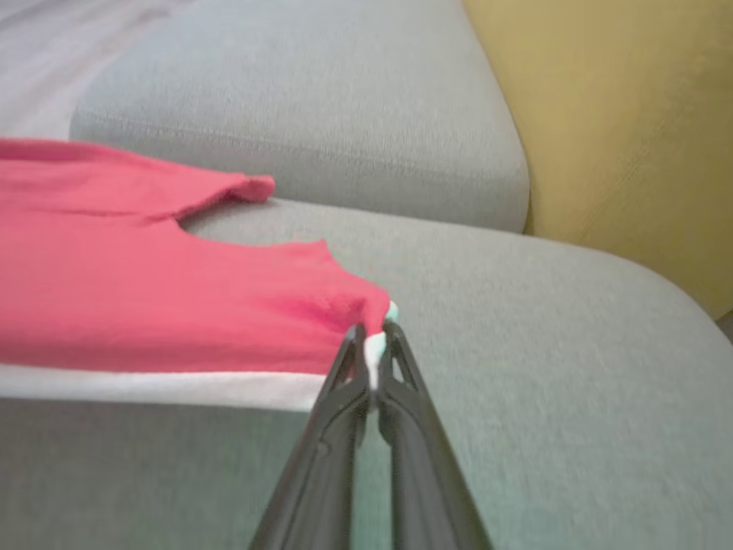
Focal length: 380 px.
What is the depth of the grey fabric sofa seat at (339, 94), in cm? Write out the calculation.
Actual span ≈ 50.2 cm
Endpoints: (114, 63), (511, 119)
Apparent span = √((511 − 114)² + (119 − 63)²) = 401 px
Distance = focal length × actual span / apparent span = 380 × 50.2 / 401 = 47.6 cm
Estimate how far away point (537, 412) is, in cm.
20.0
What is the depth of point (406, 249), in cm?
27.6
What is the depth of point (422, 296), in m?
0.241
